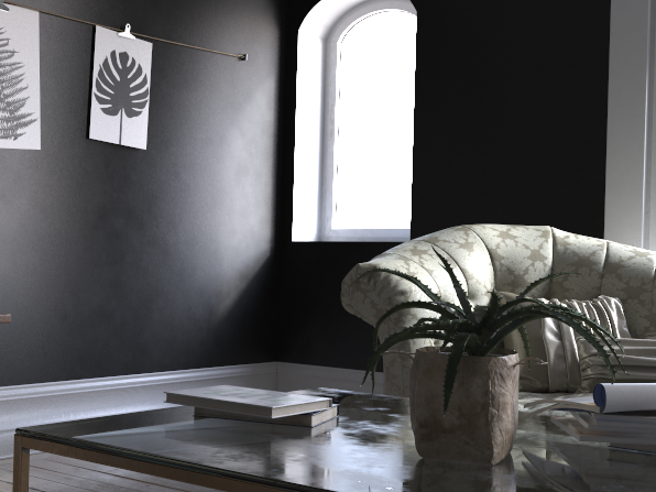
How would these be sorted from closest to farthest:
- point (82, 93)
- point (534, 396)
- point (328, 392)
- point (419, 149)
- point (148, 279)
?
point (328, 392)
point (534, 396)
point (82, 93)
point (148, 279)
point (419, 149)

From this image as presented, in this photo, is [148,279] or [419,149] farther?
[419,149]

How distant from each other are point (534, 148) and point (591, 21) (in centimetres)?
68

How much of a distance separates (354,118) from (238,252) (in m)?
1.20

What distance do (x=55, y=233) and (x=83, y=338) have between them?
549 millimetres

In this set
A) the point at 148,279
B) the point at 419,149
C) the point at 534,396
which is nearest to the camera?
the point at 534,396

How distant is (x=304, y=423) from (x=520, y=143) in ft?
11.4

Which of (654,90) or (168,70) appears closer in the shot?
(654,90)

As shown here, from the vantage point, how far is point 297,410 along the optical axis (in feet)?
6.78

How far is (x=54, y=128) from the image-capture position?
461 cm

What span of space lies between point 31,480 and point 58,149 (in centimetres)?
161

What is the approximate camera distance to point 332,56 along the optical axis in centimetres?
631

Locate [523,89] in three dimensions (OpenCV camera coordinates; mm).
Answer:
(1019, -820, 5270)

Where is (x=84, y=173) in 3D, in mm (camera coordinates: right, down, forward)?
(-1210, -362, 4770)

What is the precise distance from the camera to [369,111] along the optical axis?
20.3 feet

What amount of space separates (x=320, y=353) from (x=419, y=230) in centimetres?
99

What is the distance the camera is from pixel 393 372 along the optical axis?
12.2 ft

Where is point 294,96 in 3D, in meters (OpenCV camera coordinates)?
(-0.21, -0.93, 6.11)

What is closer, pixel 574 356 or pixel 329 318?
pixel 574 356

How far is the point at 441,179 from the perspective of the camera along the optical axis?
5514 millimetres

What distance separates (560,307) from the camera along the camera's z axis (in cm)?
182

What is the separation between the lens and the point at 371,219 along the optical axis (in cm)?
616

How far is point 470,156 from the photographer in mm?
5424
